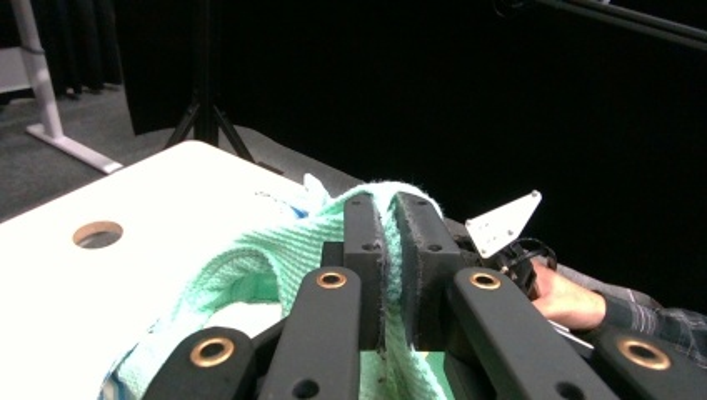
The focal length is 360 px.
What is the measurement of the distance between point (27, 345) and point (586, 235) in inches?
52.99

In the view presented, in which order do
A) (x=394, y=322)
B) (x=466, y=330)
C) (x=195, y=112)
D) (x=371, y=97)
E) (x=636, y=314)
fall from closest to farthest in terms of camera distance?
(x=466, y=330)
(x=394, y=322)
(x=636, y=314)
(x=371, y=97)
(x=195, y=112)

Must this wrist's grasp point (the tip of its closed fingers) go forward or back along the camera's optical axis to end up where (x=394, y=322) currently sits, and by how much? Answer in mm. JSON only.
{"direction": "back", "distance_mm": 22}

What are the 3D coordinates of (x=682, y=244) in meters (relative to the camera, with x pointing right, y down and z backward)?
(0.976, 0.130, -1.065)

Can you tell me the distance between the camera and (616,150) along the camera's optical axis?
1.040 m

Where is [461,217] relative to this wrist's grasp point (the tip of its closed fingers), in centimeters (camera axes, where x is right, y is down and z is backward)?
(38.6, 5.6, -122.2)

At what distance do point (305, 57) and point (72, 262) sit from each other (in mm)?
1149

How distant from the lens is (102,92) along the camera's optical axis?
205.7 cm

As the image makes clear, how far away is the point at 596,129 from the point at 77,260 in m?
1.223

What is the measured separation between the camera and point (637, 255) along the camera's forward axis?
1129 mm

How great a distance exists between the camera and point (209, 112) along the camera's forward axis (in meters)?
1.570

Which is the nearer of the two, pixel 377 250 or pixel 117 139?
pixel 377 250

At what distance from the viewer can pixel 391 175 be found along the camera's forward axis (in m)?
1.395

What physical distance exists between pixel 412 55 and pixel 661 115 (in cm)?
71.2

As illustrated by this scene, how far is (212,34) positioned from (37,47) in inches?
26.04

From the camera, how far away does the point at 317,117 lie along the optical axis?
4.708 ft

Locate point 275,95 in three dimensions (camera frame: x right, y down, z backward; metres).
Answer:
(-0.318, -0.428, -1.482)

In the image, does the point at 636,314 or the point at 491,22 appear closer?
the point at 636,314

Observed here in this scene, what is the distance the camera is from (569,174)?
111.7 cm

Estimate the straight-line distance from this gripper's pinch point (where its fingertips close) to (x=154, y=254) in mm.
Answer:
382

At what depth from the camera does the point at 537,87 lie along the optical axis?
106.1 cm

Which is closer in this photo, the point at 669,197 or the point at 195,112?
the point at 669,197

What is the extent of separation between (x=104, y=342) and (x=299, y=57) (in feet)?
4.056

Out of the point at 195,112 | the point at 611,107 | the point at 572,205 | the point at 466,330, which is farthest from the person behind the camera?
the point at 195,112

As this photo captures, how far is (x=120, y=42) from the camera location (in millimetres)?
1296

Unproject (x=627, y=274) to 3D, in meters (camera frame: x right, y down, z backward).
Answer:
(0.886, 0.239, -1.159)

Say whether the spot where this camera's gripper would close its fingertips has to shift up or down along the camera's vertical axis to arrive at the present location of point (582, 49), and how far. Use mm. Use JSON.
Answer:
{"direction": "up", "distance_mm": 419}
